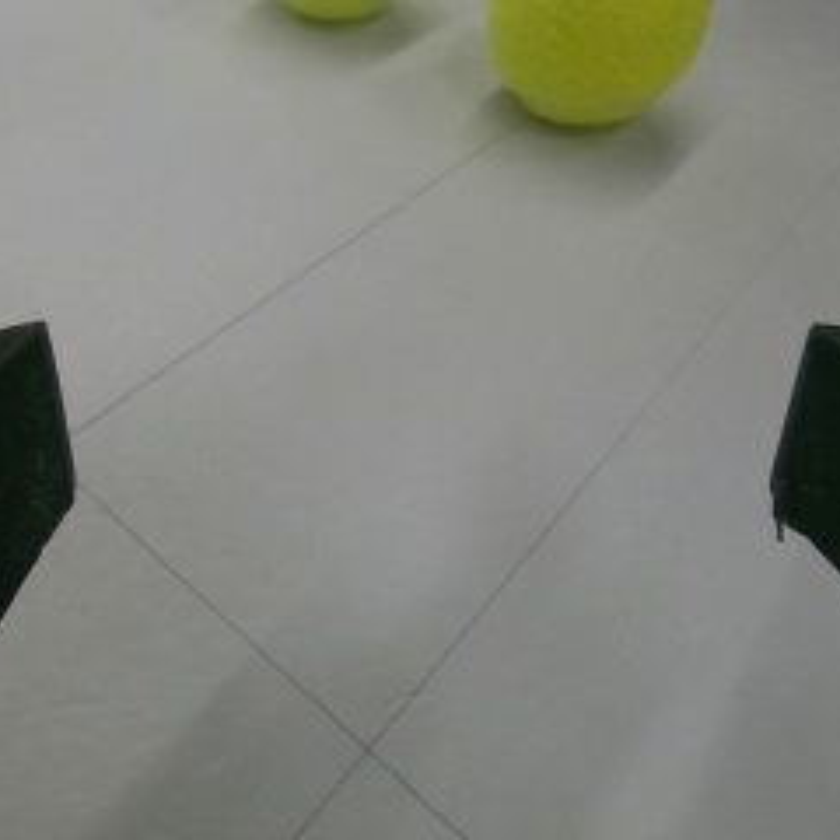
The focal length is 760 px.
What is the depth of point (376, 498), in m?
0.16
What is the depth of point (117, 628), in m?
0.14
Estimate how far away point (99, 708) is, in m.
0.13
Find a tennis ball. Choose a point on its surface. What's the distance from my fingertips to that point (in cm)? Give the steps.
Where the fingertips would meet: at (407, 387), depth ≈ 10.8 cm
Tennis ball: at (593, 57), depth ≈ 21.7 cm
Forward = object depth - fingertip depth = 21.7 - 10.8 = 10.9 cm
Right of the fingertips ≈ 5.8 cm
Down from the fingertips ≈ -9.9 cm
Distance = √(forward² + right² + down²) = √(10.9² + 5.8² + (-9.9)²) = 15.8 cm
